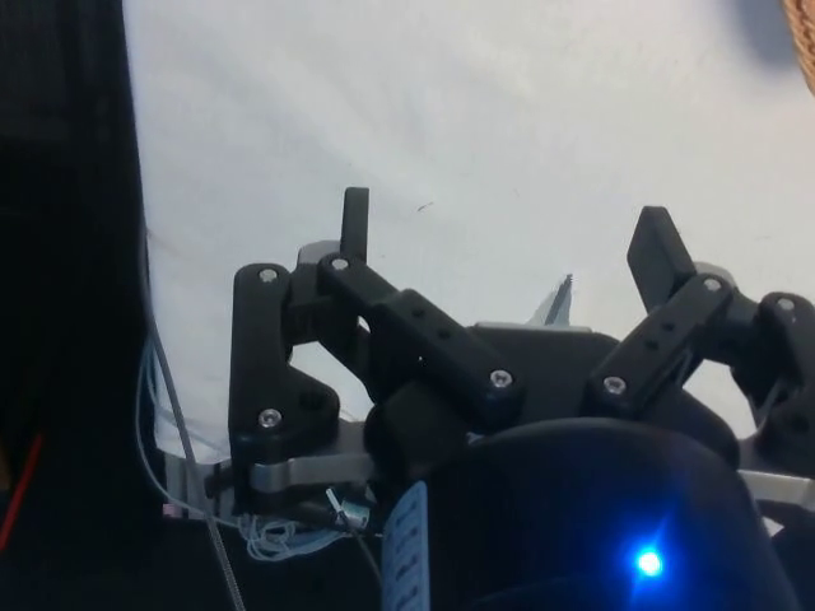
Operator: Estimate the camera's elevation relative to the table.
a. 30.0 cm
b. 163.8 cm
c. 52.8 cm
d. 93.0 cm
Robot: c
